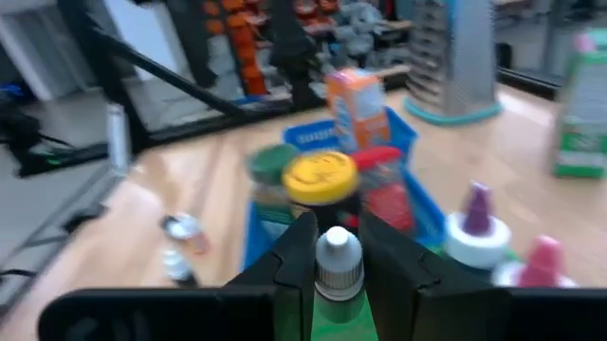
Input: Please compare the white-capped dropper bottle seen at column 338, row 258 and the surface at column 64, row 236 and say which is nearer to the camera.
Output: white-capped dropper bottle seen at column 338, row 258
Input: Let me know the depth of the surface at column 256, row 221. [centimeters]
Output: 27.1
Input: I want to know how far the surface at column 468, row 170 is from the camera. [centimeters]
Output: 35.9
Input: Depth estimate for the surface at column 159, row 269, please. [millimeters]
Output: 325
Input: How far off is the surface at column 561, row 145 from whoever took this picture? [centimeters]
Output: 29.8
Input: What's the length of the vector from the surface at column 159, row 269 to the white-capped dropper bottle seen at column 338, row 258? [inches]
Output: 11.9
